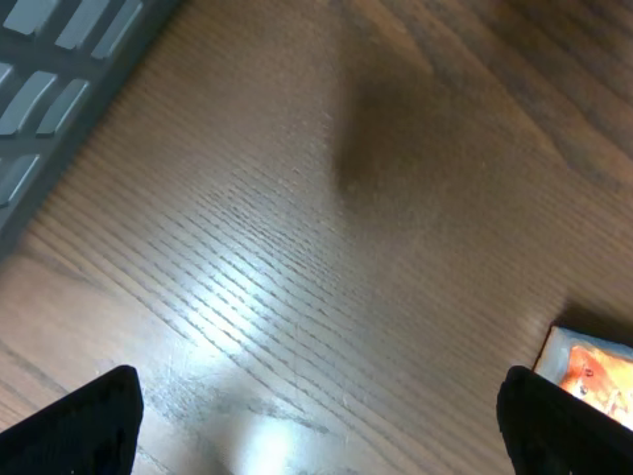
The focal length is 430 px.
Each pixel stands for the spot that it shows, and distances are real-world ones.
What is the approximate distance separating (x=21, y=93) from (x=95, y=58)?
0.034m

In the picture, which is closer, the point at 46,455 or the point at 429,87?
the point at 46,455

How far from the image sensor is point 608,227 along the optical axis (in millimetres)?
207

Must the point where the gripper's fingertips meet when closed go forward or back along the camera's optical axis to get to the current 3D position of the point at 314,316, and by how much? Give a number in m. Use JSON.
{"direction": "forward", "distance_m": 0.129}

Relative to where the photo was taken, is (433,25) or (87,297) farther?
(87,297)

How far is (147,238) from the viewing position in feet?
0.728

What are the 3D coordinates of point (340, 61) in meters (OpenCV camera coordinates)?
(0.011, -0.083, 0.201)

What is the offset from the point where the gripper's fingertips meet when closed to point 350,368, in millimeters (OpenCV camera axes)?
(19, 36, 133)

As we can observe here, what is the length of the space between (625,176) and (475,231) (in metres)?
0.075

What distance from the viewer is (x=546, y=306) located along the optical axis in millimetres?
216

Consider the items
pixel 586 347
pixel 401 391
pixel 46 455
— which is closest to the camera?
pixel 46 455

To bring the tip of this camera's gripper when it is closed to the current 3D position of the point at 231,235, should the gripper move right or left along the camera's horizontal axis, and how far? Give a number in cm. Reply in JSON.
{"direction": "left", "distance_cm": 4.2}

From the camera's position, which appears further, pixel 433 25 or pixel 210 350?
pixel 210 350

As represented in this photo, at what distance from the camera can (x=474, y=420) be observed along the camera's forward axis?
229mm

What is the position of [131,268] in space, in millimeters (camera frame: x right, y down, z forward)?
(-98, 16, 225)

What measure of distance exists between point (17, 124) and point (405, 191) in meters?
0.159

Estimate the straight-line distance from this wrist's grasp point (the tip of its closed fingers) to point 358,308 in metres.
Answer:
0.129

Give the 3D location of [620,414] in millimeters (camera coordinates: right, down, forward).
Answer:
(138, 80, 192)

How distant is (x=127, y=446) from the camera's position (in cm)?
9.3

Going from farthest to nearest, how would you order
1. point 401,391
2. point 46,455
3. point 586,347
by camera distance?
point 401,391 > point 586,347 > point 46,455

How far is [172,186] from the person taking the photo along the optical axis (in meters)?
0.216

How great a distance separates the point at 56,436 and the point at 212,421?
0.612ft

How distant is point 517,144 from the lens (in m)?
0.203

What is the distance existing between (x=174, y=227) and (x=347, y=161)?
0.309ft

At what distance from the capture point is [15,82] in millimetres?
124

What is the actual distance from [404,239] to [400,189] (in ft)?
0.082

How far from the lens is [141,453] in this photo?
0.245 m
